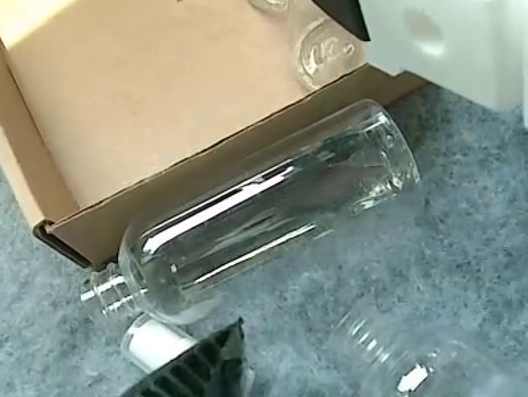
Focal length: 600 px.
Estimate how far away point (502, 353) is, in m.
0.191
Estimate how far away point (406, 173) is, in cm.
19.8
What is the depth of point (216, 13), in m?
0.244
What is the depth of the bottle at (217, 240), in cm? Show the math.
True span ~ 11.0 cm
Endpoints: (95, 302), (407, 145)
Apparent span = sqrt((407 - 95)**2 + (302 - 145)**2) = 349 px
Depth = focal length * true span / apparent span = 600 * 11.0 / 349 = 18.9 cm
